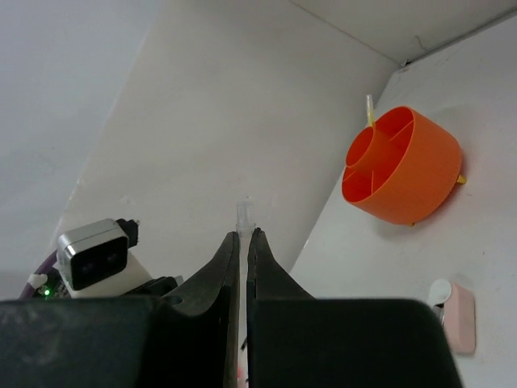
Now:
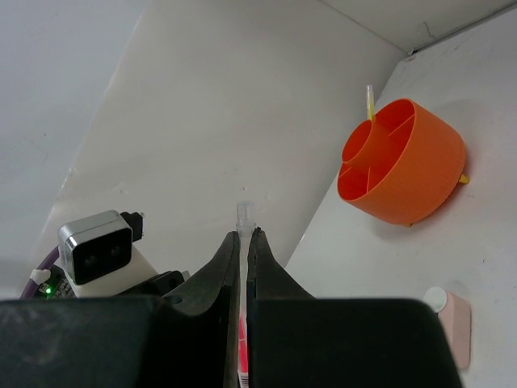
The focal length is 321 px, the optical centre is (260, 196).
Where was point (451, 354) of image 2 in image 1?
on the gripper
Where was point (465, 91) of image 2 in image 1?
[458, 99]
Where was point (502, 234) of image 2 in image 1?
[500, 227]
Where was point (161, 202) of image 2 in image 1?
[167, 211]
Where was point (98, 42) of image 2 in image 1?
[105, 58]
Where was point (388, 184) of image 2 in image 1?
[391, 185]
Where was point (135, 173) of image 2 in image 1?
[141, 183]
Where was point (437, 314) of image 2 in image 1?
[442, 304]
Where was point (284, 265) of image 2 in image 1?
[288, 267]
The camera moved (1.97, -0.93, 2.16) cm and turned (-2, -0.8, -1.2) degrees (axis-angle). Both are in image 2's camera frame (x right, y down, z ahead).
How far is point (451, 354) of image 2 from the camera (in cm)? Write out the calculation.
Match in image 1: it moves with the camera, so can't triangulate
Depth: about 3.1 cm
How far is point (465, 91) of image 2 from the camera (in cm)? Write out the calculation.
Match in image 1: (458, 99)
Lens distortion: small
Corrected for the turn = (458, 99) rotated by (2, 0.8, 1.2) degrees = (469, 90)
Parallax in x = 469 - 465 = 4 px, too small to triangulate
Depth: about 44.6 cm
